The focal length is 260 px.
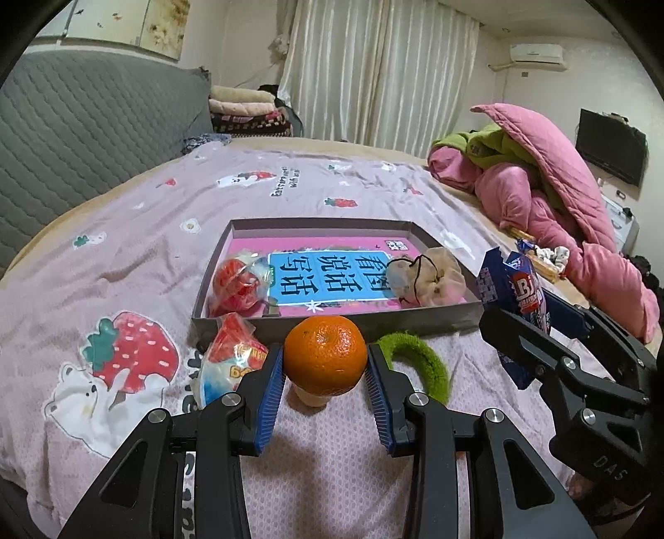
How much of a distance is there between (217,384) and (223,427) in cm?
8.5

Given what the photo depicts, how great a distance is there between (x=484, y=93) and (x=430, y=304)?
3593 mm

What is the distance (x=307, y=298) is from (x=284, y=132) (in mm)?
1899

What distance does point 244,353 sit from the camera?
155mm

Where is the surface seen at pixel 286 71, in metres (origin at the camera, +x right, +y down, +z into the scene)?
(-0.424, -2.174, 1.926)

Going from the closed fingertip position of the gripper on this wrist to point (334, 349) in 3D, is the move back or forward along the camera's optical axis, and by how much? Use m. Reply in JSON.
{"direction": "back", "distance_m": 0.027}

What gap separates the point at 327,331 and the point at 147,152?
1.148 m

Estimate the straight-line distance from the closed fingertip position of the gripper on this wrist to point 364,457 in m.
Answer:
0.088

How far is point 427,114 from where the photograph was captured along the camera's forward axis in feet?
7.587

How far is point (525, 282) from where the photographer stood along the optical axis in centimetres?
9.3

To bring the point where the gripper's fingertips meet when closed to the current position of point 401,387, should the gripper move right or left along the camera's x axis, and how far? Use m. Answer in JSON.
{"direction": "right", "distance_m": 0.027}

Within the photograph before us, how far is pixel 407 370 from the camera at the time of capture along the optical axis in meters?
0.207

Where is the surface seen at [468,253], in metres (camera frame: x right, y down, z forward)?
(0.244, -0.054, 0.397)

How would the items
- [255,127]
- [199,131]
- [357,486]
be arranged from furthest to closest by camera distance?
1. [255,127]
2. [199,131]
3. [357,486]

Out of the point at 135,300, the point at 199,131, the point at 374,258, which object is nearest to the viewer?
the point at 135,300

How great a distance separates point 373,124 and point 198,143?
2022 millimetres

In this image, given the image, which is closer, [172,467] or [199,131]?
[172,467]

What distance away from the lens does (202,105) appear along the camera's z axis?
1.227 meters

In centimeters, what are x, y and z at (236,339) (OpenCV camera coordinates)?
(-6.1, 3.7, 15.9)

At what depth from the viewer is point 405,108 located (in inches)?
89.15

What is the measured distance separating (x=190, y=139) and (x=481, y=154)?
1.411m

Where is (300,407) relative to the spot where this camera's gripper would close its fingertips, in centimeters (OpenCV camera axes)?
(-2.0, 5.7, 4.5)

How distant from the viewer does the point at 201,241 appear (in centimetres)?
34.6

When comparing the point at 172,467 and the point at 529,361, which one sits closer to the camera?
the point at 172,467

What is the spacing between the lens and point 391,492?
0.121 meters

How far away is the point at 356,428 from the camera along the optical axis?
0.166 metres

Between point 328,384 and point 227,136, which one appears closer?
point 328,384
